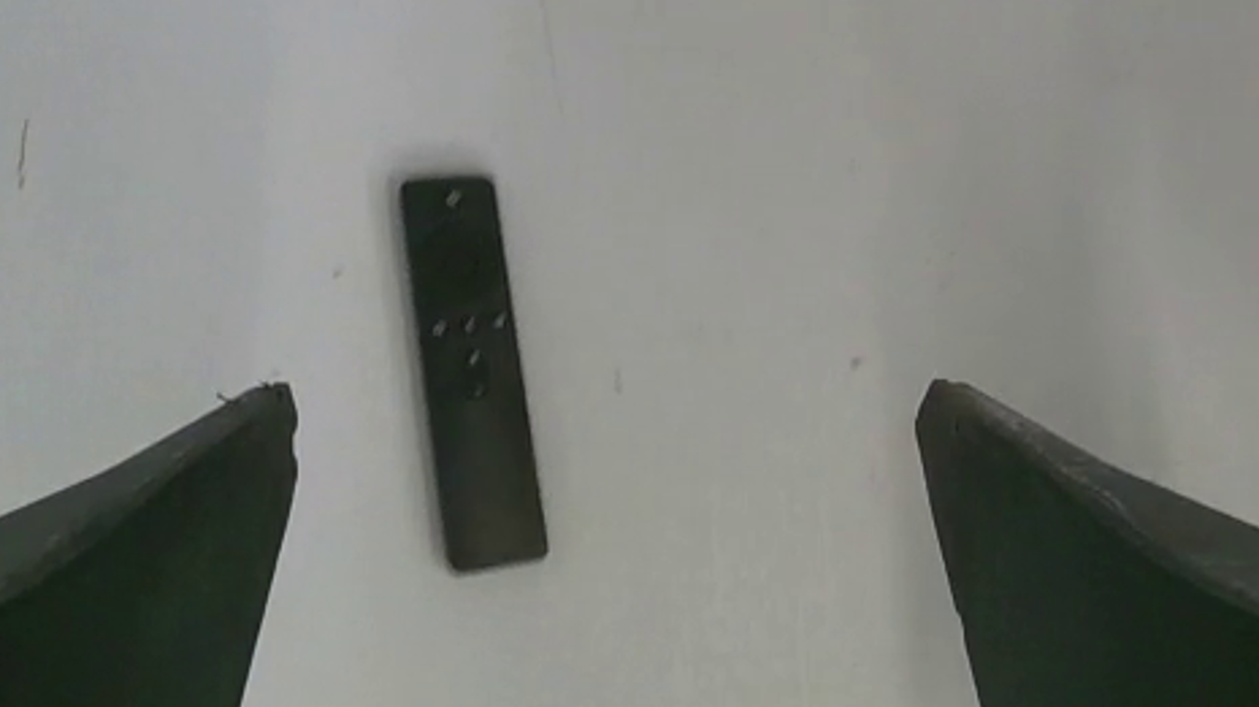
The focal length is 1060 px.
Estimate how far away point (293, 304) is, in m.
0.397
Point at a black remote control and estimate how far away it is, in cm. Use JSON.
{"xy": [469, 364], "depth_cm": 40.0}
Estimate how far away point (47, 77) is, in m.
0.393
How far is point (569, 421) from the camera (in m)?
0.413
